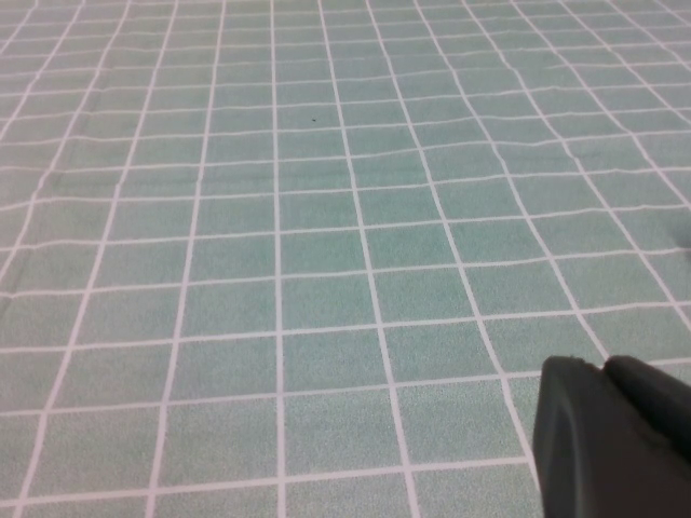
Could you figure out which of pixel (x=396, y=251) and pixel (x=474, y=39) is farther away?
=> pixel (x=474, y=39)
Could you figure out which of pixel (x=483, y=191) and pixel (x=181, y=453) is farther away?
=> pixel (x=483, y=191)
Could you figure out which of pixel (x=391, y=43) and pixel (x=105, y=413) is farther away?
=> pixel (x=391, y=43)
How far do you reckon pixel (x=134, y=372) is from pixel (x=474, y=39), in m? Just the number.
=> 0.434
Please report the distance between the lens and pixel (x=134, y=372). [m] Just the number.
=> 0.285
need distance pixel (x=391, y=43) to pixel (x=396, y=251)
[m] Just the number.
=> 0.291
